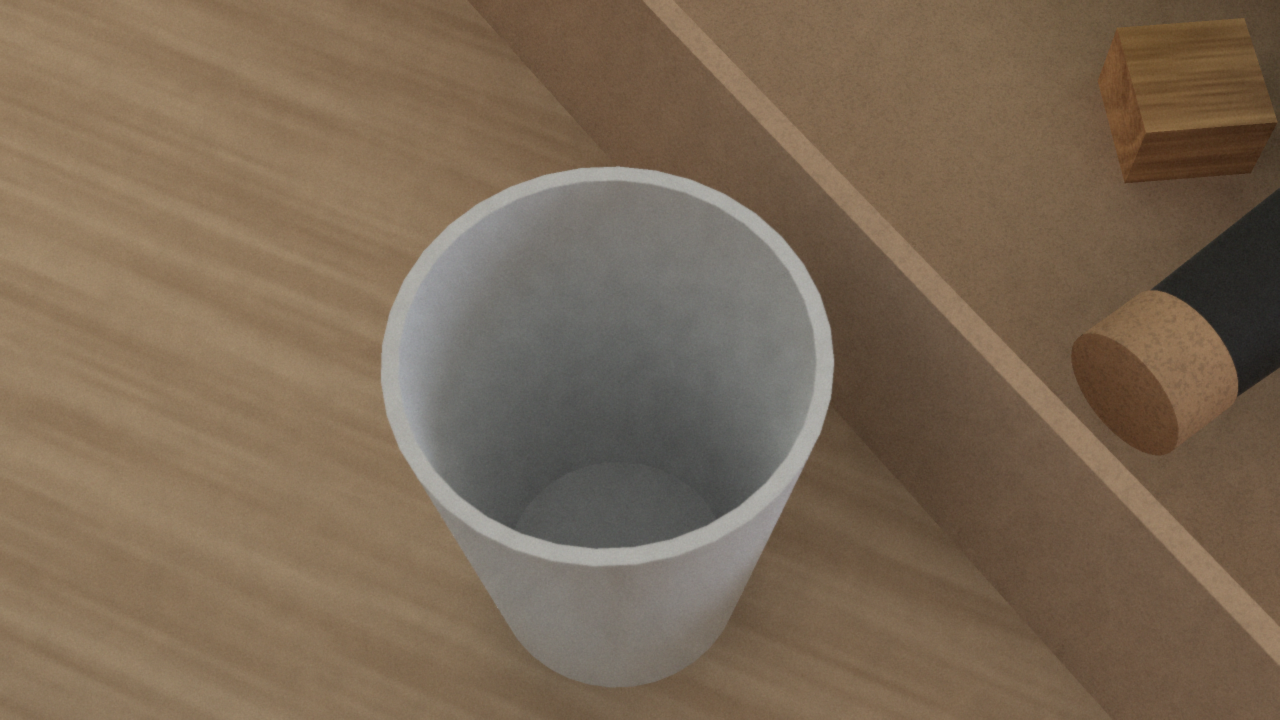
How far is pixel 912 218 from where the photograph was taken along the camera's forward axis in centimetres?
43.0

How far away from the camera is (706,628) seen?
353mm

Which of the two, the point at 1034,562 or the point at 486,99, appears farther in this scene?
the point at 486,99

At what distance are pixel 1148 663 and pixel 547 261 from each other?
141 millimetres

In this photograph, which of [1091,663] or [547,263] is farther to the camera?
[1091,663]

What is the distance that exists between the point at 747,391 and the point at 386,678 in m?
0.10

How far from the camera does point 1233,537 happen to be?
390 mm

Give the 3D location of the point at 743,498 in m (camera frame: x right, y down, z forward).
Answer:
(0.022, 0.029, 0.368)

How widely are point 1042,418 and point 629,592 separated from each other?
0.09m

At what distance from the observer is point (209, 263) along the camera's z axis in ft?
1.41

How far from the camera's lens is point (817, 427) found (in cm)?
29.6

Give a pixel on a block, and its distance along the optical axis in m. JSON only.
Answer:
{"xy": [1186, 100], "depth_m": 0.420}

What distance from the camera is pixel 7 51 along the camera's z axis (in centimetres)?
46.0

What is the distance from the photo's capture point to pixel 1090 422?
40.4 centimetres

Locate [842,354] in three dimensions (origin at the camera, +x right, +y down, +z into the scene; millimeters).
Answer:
(45, -1, 387)

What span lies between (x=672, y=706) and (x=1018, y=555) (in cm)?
8.0

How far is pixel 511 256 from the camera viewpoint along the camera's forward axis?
0.33 m

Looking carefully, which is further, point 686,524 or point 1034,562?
point 686,524
